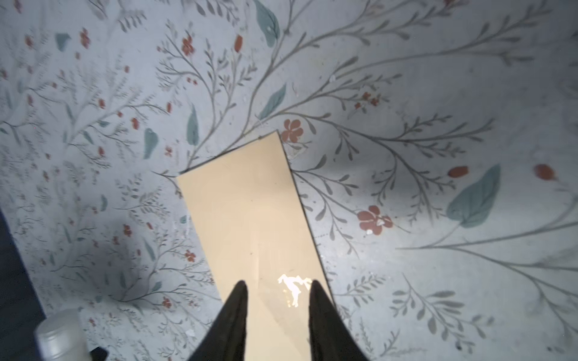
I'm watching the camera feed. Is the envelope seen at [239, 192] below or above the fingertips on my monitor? above
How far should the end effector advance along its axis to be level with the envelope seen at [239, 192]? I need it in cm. 8.1
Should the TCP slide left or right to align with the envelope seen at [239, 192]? left
